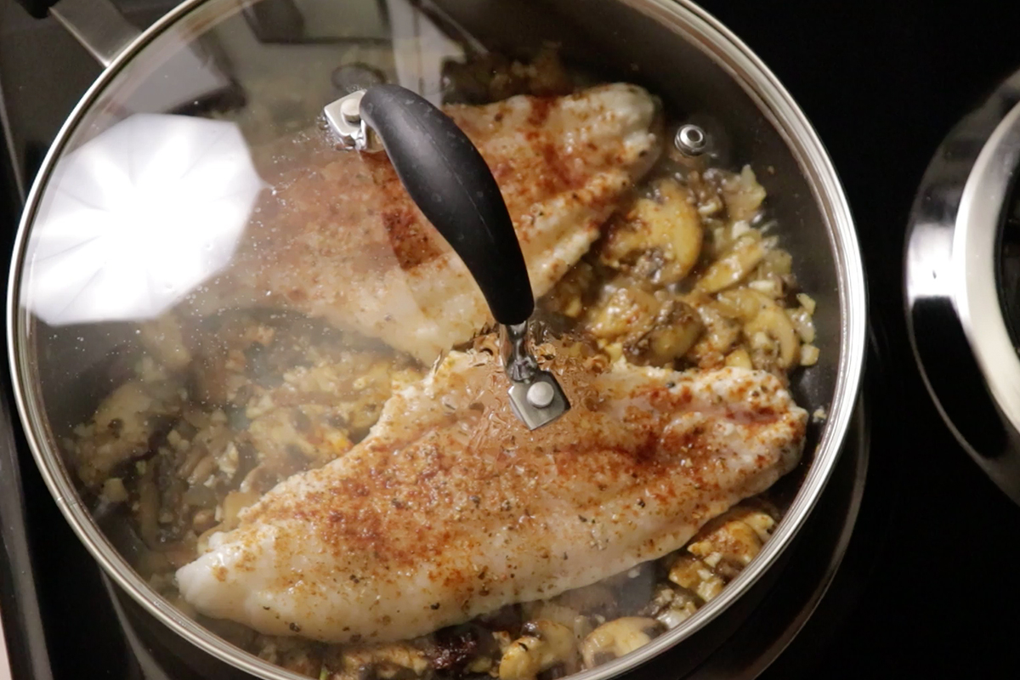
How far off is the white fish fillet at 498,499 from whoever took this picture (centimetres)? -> about 42.7 centimetres
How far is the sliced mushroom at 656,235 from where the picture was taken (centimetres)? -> about 47.0 centimetres
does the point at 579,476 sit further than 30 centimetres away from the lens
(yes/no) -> yes
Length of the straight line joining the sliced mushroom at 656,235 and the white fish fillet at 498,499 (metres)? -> about 0.114 metres
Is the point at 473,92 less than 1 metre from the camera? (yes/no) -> yes
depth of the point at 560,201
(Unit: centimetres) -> about 46.8 centimetres
